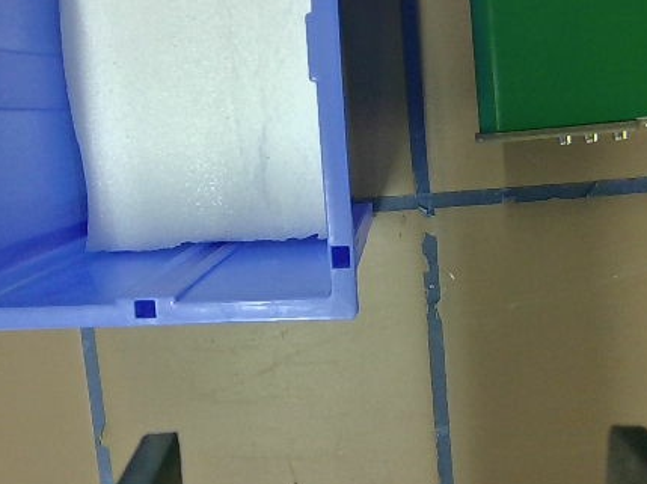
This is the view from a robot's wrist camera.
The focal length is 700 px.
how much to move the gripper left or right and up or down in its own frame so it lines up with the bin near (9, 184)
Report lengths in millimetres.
189 mm to the left / 38 mm up

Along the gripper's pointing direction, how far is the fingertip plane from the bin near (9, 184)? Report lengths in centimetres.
~22.2 cm

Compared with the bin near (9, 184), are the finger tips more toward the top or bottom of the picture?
bottom

